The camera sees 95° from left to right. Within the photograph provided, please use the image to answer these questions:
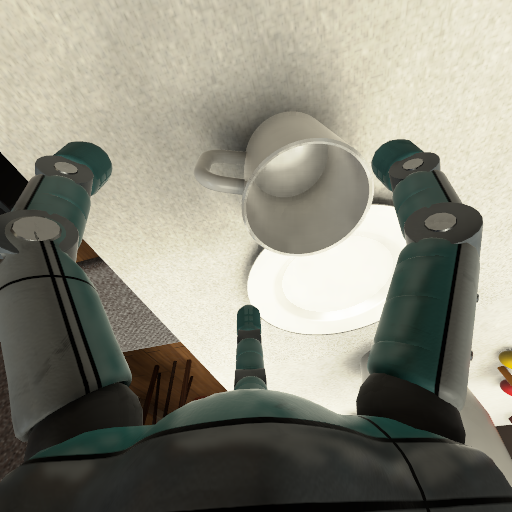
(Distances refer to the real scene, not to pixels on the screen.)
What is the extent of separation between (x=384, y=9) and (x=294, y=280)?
27.4cm

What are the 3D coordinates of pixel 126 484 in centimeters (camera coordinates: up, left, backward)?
(-2.4, 1.4, -2.5)

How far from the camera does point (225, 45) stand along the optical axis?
174 millimetres

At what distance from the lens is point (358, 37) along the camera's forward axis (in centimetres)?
17.4

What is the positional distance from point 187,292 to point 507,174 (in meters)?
0.41

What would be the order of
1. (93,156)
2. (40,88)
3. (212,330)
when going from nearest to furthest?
(93,156)
(40,88)
(212,330)

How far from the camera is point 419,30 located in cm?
17.3

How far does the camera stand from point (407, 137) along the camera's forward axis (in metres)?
0.22

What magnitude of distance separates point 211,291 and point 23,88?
27.8 centimetres

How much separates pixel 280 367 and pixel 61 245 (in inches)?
21.93

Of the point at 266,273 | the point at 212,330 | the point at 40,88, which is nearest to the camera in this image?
the point at 40,88

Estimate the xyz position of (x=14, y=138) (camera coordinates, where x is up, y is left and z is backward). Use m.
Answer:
(0.104, 0.214, -0.208)

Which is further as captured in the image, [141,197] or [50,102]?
[141,197]

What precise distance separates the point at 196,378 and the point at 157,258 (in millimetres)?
2502

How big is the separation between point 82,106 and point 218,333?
367mm

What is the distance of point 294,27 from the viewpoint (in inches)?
6.65

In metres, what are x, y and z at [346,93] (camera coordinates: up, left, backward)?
(0.136, -0.076, -0.197)

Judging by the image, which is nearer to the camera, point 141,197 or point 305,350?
point 141,197

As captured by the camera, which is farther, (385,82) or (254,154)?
(385,82)

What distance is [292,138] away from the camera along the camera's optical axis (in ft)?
0.45

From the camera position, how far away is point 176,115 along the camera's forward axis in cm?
20.2

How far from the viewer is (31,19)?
16.1 cm

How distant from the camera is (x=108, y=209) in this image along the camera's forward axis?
0.847ft
